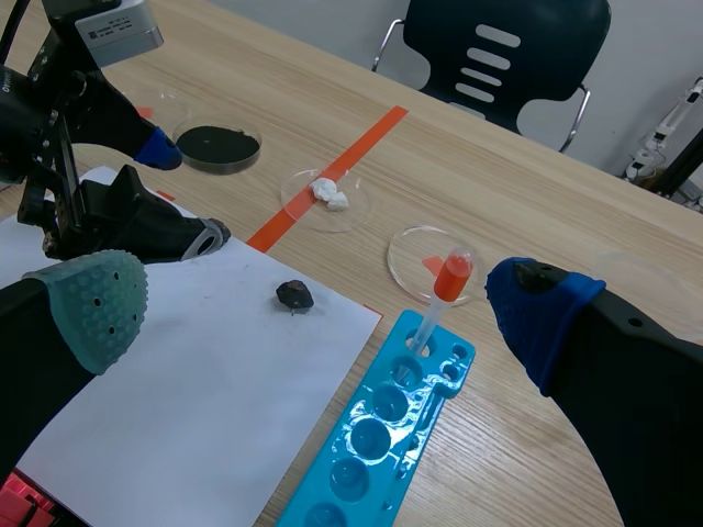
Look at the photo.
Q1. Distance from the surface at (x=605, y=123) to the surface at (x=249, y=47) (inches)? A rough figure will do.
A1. about 65 inches

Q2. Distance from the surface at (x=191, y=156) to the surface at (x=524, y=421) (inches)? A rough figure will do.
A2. about 15 inches

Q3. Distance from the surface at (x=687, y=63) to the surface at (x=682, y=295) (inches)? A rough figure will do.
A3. about 59 inches

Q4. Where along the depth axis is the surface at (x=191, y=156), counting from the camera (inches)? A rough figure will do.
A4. about 17 inches

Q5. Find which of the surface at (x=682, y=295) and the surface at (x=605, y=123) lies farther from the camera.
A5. the surface at (x=605, y=123)

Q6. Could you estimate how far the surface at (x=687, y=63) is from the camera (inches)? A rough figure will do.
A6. about 58 inches

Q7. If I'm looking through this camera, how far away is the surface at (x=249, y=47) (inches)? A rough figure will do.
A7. about 24 inches

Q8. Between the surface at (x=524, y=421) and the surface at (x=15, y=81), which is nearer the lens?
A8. the surface at (x=15, y=81)

